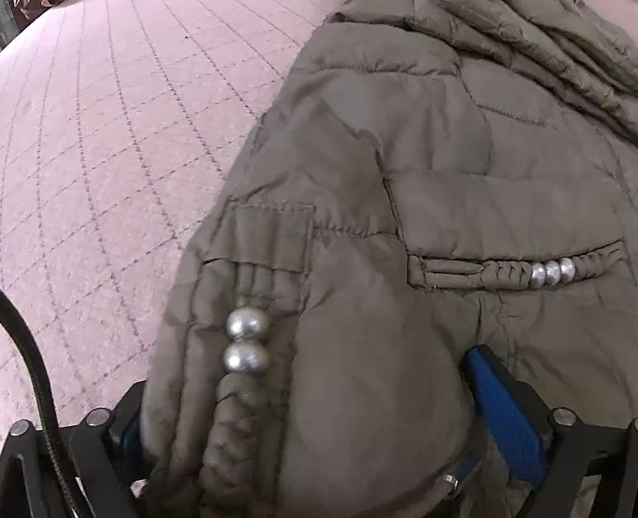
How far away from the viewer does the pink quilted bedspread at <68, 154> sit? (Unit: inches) roughly 5.9 in
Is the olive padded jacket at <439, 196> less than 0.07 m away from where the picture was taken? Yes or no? no
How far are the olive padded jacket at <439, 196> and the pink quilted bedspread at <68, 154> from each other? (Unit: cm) roughly 20.9 cm
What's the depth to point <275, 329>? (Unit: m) roughly 0.089 m
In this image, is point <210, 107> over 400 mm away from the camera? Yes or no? no
